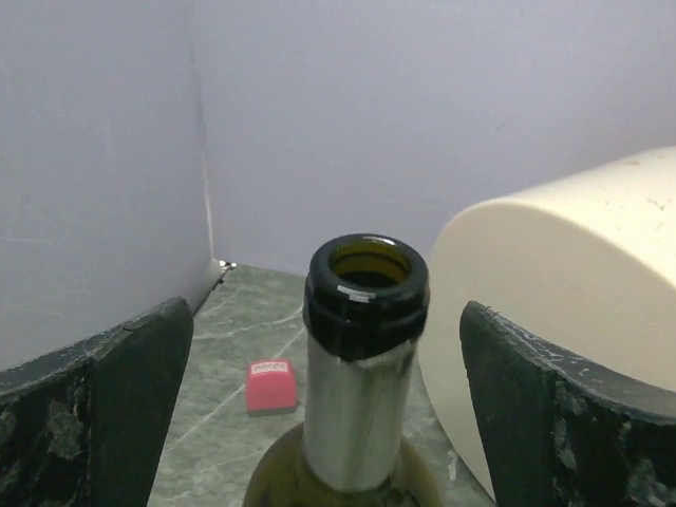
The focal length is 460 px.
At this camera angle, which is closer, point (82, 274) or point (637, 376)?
point (637, 376)

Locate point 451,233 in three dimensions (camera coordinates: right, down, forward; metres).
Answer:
(0.074, -0.013, 0.297)

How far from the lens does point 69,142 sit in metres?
0.320

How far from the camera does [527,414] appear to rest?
0.309 feet

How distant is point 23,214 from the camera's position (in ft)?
0.953

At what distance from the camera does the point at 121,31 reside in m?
0.358

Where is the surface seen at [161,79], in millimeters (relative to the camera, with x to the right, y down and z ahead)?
(-162, -159, 418)

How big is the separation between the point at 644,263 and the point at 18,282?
0.352 m

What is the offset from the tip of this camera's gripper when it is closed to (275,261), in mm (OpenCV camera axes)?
(-75, -8, 429)

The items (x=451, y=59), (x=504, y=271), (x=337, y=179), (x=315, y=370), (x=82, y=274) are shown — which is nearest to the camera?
(x=315, y=370)

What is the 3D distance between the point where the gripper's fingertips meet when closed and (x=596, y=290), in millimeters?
142

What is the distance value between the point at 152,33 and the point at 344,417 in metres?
0.401

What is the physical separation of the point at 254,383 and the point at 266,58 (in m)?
0.309

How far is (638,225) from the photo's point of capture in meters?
0.208

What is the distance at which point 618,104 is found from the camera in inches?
15.71

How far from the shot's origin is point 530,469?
93mm

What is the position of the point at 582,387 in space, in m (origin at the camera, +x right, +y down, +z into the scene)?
(0.043, 0.023, 0.078)

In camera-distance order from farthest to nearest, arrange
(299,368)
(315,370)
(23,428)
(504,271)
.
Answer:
(299,368) > (504,271) > (315,370) > (23,428)

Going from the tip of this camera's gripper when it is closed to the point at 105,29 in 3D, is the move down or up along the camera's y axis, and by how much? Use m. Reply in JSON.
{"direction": "up", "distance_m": 0.185}

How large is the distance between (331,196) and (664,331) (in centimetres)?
36.9

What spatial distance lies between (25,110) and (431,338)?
1.028ft

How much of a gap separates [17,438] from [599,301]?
0.740ft

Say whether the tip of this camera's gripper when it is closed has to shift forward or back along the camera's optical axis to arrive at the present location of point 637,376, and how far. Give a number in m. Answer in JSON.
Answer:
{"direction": "forward", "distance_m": 0.056}

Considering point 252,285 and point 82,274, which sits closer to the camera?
point 82,274

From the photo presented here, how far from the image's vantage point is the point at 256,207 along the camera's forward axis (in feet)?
1.785

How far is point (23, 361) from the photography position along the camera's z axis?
0.306 m

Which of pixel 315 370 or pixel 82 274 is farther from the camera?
pixel 82 274
